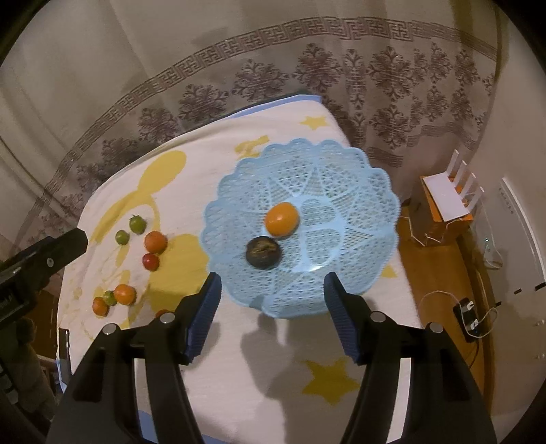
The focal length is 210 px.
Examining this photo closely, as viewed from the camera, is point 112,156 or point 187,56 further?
point 112,156

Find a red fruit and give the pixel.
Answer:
[162,312]

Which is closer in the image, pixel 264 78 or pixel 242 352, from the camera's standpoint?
pixel 242 352

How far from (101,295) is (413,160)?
1052 millimetres

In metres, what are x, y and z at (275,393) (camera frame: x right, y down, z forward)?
(0.005, 0.182, 0.172)

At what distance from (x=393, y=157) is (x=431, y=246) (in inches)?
21.62

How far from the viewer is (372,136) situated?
527mm

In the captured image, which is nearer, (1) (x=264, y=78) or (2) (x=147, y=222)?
(2) (x=147, y=222)

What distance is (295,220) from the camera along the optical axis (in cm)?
24.0

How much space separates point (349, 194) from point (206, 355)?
0.270 metres

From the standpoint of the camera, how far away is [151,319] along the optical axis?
263 millimetres

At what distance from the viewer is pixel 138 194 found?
0.420 meters

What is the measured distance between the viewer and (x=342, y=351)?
0.579 feet

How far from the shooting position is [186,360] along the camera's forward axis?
0.207ft

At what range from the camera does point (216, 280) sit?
0.368 feet

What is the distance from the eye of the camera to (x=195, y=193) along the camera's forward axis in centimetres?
35.3

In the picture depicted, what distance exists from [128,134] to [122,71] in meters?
0.198

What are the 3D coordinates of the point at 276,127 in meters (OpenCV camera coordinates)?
(0.010, -0.178, 0.361)
